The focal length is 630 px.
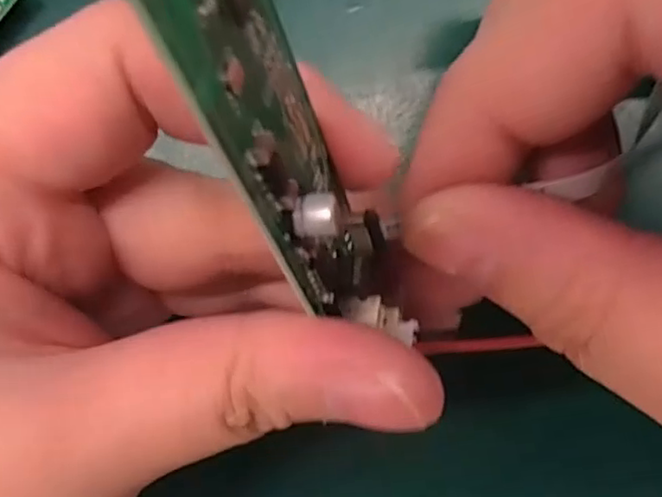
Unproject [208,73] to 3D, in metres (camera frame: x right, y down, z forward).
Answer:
(-0.011, -0.015, 0.057)

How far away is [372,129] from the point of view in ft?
0.298

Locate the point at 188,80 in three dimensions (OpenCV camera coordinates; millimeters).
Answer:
(-12, -14, 54)

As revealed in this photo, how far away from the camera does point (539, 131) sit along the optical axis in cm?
8.3

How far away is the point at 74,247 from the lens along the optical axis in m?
0.088

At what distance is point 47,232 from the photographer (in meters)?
0.083

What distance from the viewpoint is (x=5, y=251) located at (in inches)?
3.18

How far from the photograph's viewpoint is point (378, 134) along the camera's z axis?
0.299ft

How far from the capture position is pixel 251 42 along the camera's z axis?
66 millimetres

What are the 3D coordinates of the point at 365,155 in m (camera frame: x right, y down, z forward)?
(0.004, -0.012, 0.090)

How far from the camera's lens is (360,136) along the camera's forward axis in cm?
8.9

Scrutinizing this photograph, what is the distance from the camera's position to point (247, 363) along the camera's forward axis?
81mm
